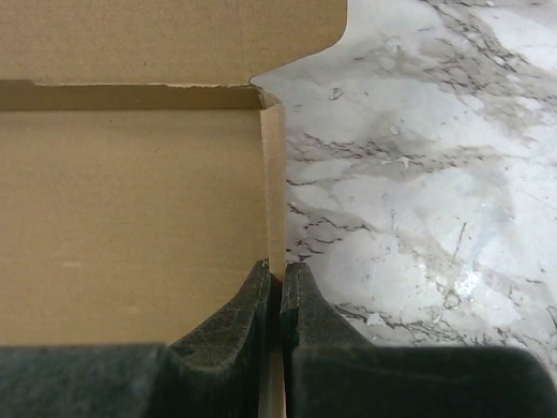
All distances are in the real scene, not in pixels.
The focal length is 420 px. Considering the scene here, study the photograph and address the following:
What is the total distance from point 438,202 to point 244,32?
160 mm

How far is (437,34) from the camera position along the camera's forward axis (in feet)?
0.804

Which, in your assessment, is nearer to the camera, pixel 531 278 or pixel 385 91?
pixel 531 278

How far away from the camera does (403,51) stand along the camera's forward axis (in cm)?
24.8

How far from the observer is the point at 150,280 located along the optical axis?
0.174 meters

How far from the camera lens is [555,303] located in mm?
215

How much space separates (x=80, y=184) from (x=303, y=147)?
0.415 ft

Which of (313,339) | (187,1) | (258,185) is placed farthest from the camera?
(258,185)

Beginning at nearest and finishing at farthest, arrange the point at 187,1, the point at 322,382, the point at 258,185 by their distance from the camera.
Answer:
the point at 322,382
the point at 187,1
the point at 258,185

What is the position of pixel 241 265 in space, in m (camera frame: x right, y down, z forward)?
(-0.014, 0.022, 0.165)

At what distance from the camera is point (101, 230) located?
0.174m

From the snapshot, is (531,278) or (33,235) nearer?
(33,235)

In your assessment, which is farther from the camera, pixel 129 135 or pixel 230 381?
pixel 129 135

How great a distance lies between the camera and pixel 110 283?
0.177m

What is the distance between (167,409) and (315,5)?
107mm

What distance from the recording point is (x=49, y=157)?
0.172m

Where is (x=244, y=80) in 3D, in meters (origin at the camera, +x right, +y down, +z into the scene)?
(-0.010, -0.037, 0.123)

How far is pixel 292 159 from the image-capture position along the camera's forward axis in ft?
0.828

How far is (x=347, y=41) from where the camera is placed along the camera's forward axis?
25.5 cm

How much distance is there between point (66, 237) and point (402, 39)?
0.209m

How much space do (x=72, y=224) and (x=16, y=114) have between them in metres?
0.048

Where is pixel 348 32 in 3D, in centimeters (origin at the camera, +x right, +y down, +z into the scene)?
(4.3, -10.7, 25.6)

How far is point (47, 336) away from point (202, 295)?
3.03 inches
